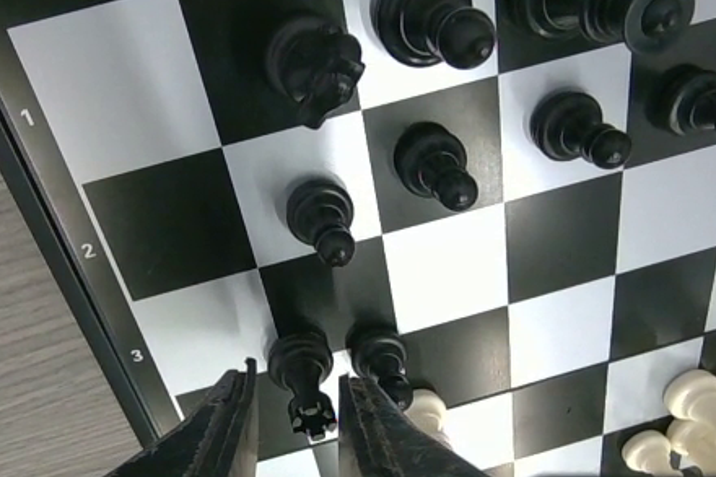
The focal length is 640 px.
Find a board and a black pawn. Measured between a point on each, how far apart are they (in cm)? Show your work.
Board: pixel (101, 48), depth: about 12.4 cm
Black pawn: pixel (567, 126), depth: about 14.1 cm
Difference across the image: about 9.8 cm
Depth difference = 14.1 - 12.4 = 1.7 cm
Total distance = sqrt(difference across the image^2 + depth difference^2) = sqrt(9.8^2 + 1.7^2) = 9.9 cm
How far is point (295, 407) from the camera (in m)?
0.154
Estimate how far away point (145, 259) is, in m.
0.150
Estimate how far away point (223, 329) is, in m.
0.165
